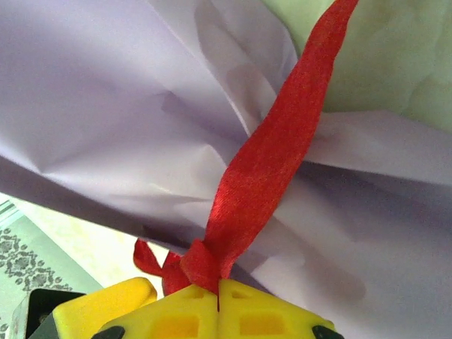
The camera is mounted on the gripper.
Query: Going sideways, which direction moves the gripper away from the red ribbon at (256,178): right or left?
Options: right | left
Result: left
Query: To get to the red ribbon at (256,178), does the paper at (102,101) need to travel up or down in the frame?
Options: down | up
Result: down
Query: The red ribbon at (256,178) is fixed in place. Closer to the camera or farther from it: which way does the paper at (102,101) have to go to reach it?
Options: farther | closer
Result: closer
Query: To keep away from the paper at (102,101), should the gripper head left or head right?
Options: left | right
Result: right
